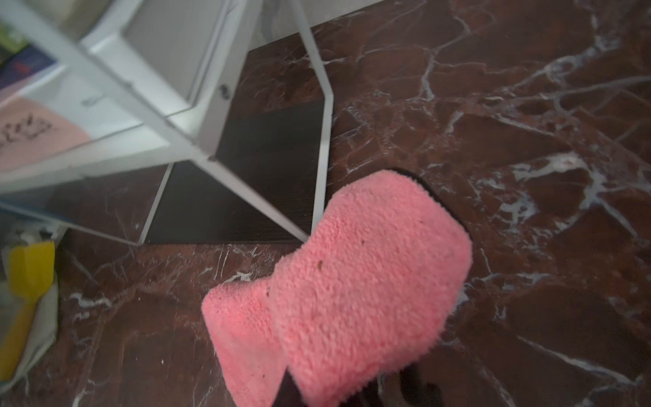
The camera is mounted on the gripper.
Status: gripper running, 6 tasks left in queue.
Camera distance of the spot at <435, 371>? From the lens, the spot at <435, 371> is about 18.3 centimetres away.
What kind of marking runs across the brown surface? It has pale, irregular veins like those in marble.
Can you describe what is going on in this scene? A fuzzy pink cloth is held up close to the camera above a dark reddish-brown surface. Behind it is a white-framed rack with boxes on its shelf. A yellow tool with a handle lies off to the left.
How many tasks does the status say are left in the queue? 6 tasks
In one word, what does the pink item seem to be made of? Fabric
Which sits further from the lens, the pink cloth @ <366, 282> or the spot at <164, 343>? Comparing how far the spot at <164, 343> and the pink cloth @ <366, 282> are from the camera, the farther is the spot at <164, 343>.
